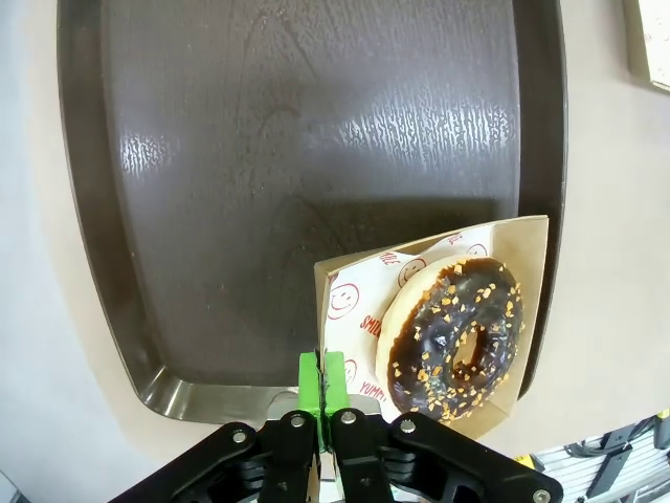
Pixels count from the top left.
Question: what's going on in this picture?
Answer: a gripper with green fingertips is at the edge of a paper box with a chocolate-topped donut in it, over a dark metal tray on a light table.

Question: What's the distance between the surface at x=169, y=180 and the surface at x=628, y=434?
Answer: Going straight from the surface at x=169, y=180 to the surface at x=628, y=434 covers 802 mm.

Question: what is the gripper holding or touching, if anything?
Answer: the side of a paper box

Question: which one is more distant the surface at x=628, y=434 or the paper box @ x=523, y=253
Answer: Of the pair the surface at x=628, y=434 and the paper box @ x=523, y=253, the one farther out is the surface at x=628, y=434.

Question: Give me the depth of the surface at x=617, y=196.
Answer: In this image, the depth of the surface at x=617, y=196 is roughly 207 mm.

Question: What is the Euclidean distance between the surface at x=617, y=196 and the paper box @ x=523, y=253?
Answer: The surface at x=617, y=196 and the paper box @ x=523, y=253 sit about 110 mm from each other.

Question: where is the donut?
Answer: the donut is in a paper box, on top of a printed paper liner.

